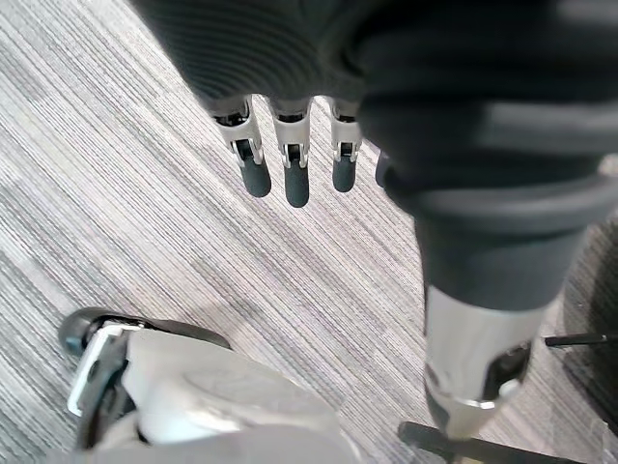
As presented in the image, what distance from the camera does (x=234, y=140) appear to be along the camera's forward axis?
0.423 feet

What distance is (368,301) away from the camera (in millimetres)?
448

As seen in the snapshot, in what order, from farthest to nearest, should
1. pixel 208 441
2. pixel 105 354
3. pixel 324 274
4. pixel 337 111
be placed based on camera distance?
pixel 324 274 > pixel 105 354 > pixel 337 111 > pixel 208 441

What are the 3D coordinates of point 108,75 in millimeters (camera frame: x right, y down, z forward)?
(-292, -230, 409)

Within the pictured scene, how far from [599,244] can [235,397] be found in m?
0.938

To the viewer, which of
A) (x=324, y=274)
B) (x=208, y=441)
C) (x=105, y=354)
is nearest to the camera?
(x=208, y=441)

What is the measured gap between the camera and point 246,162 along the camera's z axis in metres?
0.146

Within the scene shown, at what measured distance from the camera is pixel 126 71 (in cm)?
41.8

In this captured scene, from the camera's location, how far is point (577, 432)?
19.37 inches

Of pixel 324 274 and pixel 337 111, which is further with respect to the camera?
pixel 324 274

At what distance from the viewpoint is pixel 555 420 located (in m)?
0.483

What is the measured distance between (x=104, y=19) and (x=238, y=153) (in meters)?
0.489

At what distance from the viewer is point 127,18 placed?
1.441ft

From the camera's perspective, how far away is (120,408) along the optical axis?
6.36 inches

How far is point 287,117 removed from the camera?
12.3cm

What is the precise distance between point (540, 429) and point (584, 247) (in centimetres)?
44.3

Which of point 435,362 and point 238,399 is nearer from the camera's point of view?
point 435,362

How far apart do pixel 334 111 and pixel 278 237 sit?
312mm

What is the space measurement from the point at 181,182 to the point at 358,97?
40.1cm

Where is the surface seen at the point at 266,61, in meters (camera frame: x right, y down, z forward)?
(-0.011, -0.039, 0.064)

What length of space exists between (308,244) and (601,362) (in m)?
0.635

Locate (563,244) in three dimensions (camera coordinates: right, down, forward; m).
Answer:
(0.040, 0.001, 0.048)

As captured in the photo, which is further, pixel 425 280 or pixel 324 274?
pixel 324 274
